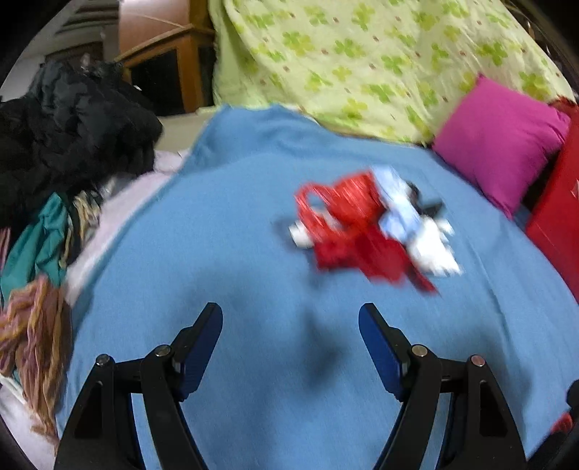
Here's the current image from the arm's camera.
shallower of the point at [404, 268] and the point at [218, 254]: point at [404, 268]
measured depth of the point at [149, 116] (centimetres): 42.6
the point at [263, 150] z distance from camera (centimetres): 47.4
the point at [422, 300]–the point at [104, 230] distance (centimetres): 48.8
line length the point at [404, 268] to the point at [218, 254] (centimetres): 20.2
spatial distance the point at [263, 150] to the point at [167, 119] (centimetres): 47.2
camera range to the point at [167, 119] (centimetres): 61.5
